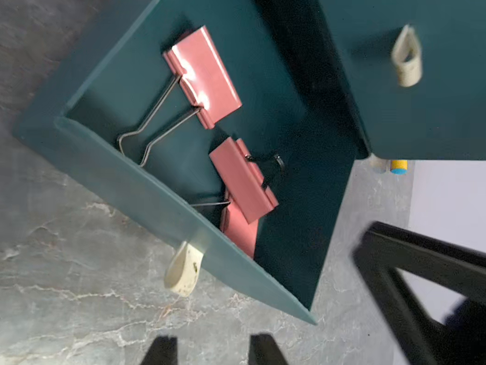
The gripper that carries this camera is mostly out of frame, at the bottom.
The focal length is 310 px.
fingertips to the pink clip located at column 239, row 171 (cm): 12.0
